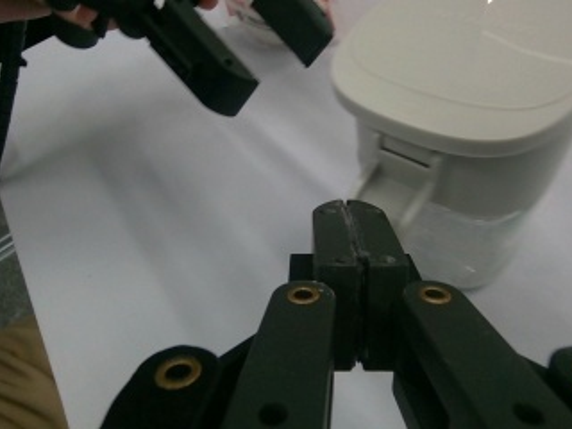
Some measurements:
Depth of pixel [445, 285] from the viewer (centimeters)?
7.5 cm
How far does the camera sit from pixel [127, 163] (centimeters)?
29.4 cm
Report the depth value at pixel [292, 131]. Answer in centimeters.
27.2 cm
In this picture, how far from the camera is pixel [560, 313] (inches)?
6.5 in
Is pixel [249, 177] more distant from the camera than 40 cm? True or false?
False
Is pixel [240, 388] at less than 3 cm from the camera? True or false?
False
